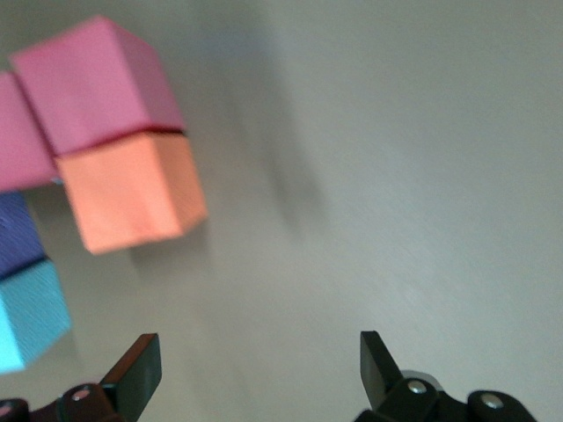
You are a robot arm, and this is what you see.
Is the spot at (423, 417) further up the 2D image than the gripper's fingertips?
no
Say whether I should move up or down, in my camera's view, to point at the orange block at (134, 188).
up
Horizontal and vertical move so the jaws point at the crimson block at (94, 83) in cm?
left 9.5 centimetres, up 12.8 centimetres
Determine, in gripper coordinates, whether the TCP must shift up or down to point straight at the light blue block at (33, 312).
down
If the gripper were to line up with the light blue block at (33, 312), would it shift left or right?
left
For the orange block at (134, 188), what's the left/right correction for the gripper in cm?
left 7.6 centimetres
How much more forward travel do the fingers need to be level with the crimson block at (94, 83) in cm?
~4.1 centimetres
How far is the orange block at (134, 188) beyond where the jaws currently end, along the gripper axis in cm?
~4.3 centimetres
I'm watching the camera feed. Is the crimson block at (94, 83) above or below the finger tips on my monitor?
above
